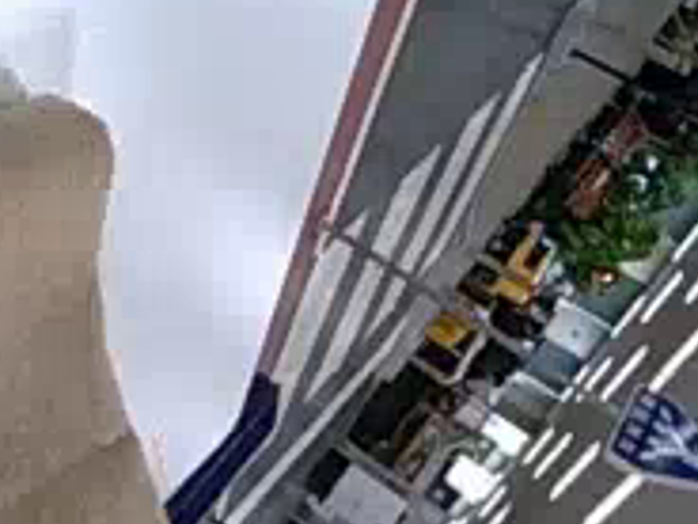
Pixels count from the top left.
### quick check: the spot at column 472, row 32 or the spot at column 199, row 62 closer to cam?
the spot at column 199, row 62

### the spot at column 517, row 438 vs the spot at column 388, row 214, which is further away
the spot at column 517, row 438

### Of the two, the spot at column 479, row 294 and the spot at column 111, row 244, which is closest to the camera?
the spot at column 111, row 244

